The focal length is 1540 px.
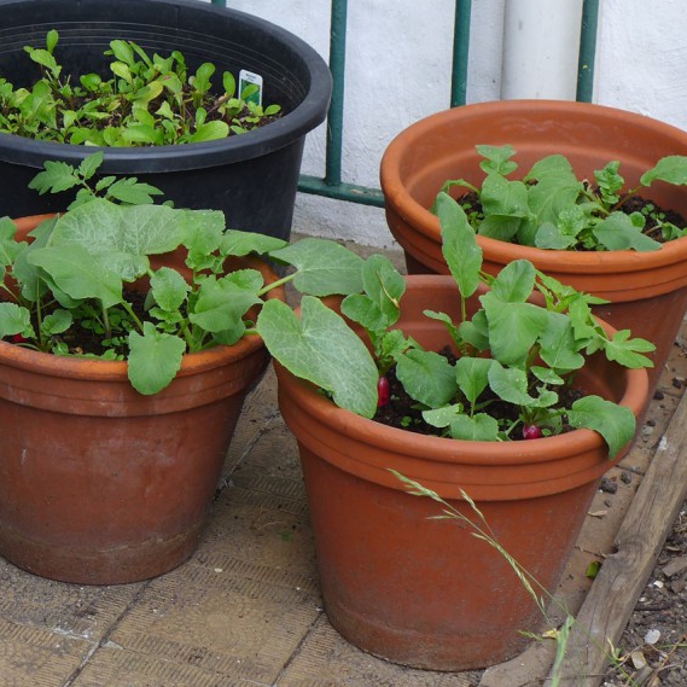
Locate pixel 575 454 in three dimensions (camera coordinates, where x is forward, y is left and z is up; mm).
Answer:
(2130, -321, -154)

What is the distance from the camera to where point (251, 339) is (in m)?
2.32

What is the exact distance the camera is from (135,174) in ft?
8.21

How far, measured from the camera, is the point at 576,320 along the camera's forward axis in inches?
89.1

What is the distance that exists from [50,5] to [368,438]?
1301 mm

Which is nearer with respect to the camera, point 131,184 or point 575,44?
point 131,184

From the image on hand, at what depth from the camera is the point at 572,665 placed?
91.8 inches

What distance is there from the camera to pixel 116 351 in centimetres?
241

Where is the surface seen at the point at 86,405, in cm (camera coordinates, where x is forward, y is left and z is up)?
(225, 38, -9)

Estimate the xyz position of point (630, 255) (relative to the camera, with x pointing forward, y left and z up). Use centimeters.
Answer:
(247, -46, 14)

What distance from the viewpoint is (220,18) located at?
2959 millimetres

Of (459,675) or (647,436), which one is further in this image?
(647,436)

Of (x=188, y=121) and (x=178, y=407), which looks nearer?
(x=178, y=407)

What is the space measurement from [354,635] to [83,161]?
86 cm

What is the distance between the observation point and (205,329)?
2.25 meters

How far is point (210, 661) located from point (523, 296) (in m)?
0.73

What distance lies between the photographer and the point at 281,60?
9.43 ft

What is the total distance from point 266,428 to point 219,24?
787 millimetres

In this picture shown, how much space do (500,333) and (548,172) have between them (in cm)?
57

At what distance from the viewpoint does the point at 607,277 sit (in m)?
2.47

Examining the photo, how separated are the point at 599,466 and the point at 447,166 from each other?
822mm
